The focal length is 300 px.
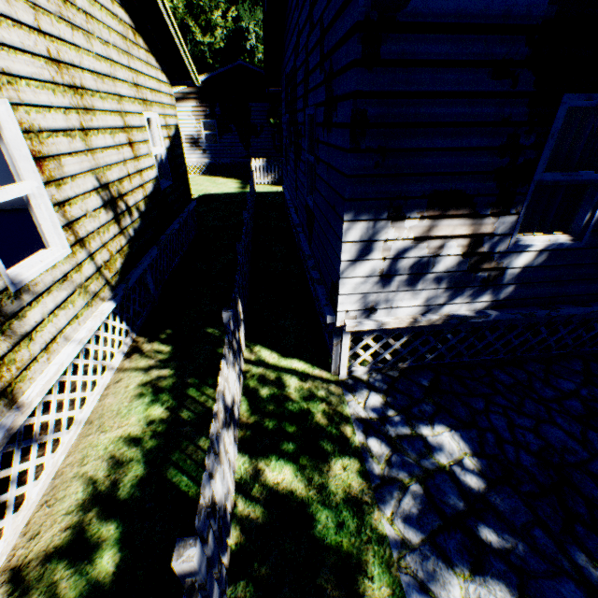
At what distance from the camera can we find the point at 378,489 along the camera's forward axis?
10.4 ft

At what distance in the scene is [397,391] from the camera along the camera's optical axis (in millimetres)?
4316

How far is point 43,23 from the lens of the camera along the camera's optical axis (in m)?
3.51

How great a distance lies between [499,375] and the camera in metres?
4.57

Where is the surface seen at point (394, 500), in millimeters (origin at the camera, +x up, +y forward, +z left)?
(-2069, 3072, -984)

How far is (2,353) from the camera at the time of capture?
2715mm

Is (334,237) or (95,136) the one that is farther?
(95,136)

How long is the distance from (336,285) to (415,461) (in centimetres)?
224

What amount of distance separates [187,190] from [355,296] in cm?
796

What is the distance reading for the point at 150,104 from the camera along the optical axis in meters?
6.83

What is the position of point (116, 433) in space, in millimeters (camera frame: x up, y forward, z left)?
(-1693, 3775, 2307)

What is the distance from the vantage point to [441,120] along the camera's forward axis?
2.89 metres

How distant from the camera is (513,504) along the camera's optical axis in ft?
9.95

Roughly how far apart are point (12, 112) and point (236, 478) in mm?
4412

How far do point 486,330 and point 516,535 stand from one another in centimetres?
253

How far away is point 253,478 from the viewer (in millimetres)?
3275

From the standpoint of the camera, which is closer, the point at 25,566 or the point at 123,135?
the point at 25,566

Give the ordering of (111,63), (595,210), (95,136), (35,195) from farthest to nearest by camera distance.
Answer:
(111,63) → (95,136) → (595,210) → (35,195)

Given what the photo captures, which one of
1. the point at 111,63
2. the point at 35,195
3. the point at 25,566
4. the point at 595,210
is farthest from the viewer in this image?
the point at 111,63

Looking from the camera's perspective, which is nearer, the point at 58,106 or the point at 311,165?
the point at 58,106

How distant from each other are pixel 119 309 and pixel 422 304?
4762 mm

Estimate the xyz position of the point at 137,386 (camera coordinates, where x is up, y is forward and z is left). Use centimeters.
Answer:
(-130, 444, 239)

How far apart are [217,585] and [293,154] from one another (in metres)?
8.44
